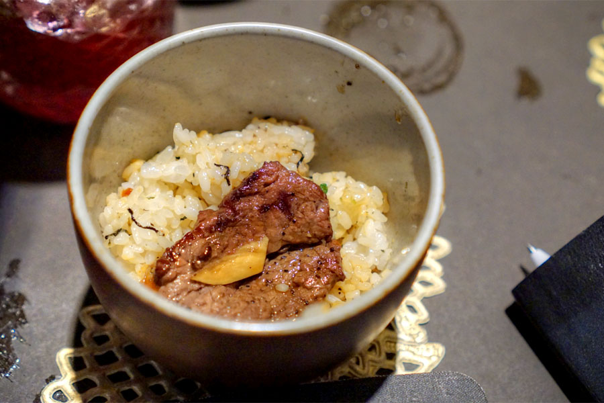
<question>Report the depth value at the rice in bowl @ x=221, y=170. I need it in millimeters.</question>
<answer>275 mm</answer>
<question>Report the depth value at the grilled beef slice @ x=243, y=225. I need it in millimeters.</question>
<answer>259 mm</answer>
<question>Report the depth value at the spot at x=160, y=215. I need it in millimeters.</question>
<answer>266 mm</answer>
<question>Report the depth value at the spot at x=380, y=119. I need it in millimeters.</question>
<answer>272 mm</answer>
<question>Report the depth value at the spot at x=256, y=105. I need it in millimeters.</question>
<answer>293 mm</answer>
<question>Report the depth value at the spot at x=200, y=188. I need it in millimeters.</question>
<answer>278 mm</answer>
